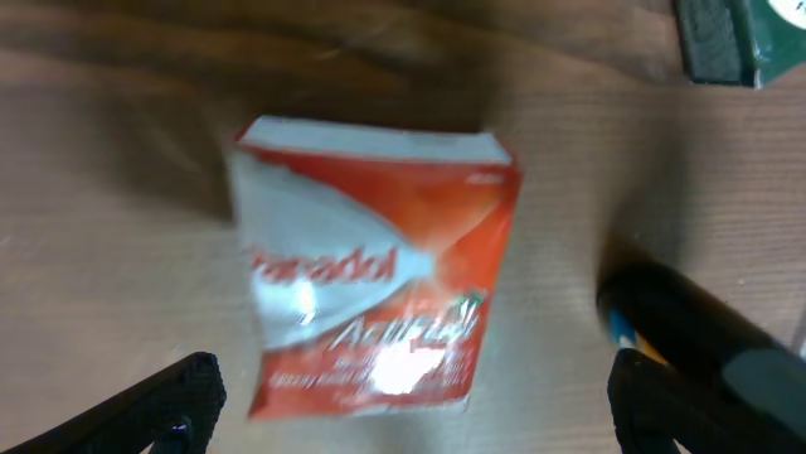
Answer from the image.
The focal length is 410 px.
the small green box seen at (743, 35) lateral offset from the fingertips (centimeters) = right 10
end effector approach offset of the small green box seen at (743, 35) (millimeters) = 55
